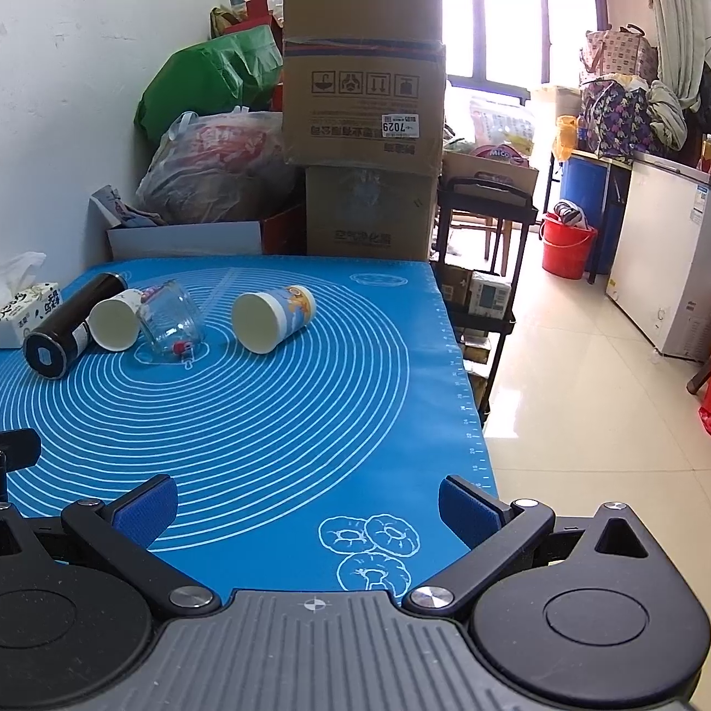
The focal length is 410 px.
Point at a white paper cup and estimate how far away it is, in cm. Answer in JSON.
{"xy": [266, 319], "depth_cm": 43.5}
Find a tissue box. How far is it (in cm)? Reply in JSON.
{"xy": [4, 327], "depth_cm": 46.7}
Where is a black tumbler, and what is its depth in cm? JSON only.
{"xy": [53, 347], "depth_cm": 40.2}
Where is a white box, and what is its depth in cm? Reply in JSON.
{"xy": [490, 292], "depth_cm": 79.0}
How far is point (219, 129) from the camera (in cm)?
71.1
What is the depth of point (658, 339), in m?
1.342
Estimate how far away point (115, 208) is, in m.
0.708
